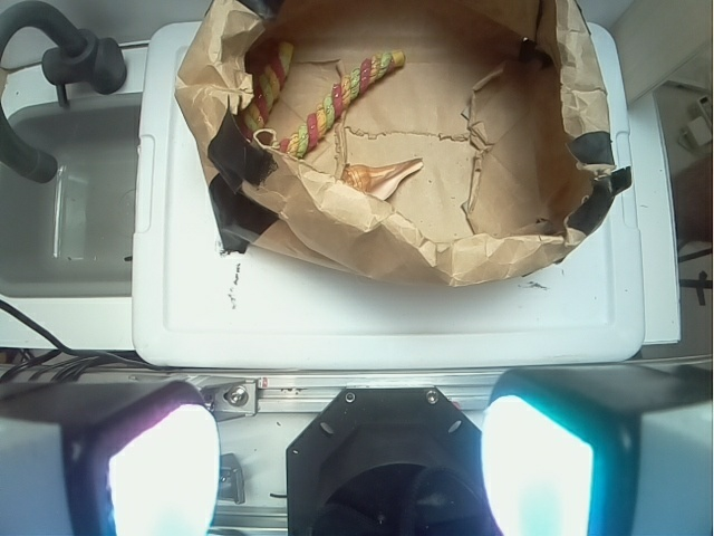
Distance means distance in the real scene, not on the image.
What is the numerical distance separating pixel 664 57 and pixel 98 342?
0.510 meters

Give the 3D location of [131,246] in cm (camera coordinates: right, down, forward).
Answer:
(-17.7, -2.3, 30.7)

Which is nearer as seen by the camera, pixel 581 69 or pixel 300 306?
pixel 581 69

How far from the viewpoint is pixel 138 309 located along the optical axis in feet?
0.975

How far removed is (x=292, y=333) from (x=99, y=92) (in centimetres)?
27.9

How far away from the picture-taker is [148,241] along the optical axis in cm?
30.0

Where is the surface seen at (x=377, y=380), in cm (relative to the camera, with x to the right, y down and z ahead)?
(3.0, 8.4, 28.9)

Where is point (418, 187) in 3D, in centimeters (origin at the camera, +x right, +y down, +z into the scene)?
(6.4, -7.0, 29.6)

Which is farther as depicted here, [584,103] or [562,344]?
[562,344]

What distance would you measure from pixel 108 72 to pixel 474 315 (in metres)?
0.372

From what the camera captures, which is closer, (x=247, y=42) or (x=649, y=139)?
(x=247, y=42)

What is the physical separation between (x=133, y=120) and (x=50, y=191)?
10.0 cm

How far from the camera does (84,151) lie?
31.7 centimetres

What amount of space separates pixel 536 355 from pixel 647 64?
0.833ft

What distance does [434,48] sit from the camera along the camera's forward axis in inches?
11.84

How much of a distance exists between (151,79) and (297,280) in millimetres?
221

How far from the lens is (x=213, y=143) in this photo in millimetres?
196

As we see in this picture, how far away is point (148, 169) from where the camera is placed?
30.5 cm

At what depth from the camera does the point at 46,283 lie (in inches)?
12.14

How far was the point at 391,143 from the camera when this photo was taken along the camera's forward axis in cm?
29.9

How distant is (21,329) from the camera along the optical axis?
30.6 centimetres
